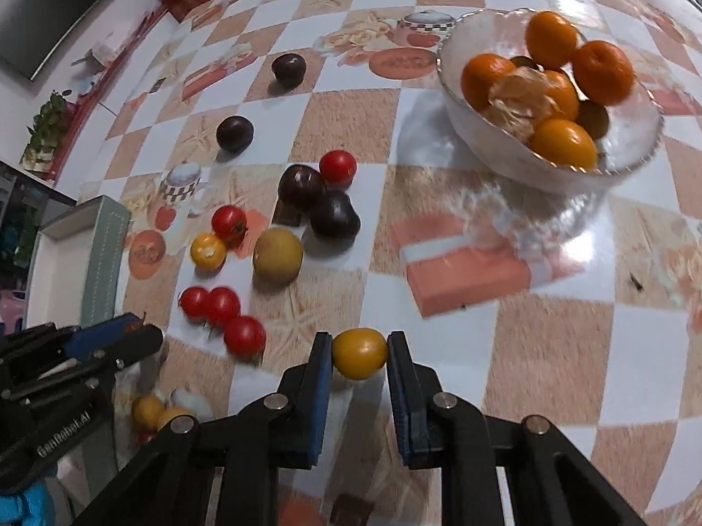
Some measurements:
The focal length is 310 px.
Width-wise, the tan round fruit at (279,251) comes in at 2.5 cm.
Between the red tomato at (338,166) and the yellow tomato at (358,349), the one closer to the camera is the yellow tomato.
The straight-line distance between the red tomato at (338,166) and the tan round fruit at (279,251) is 5.4 cm.
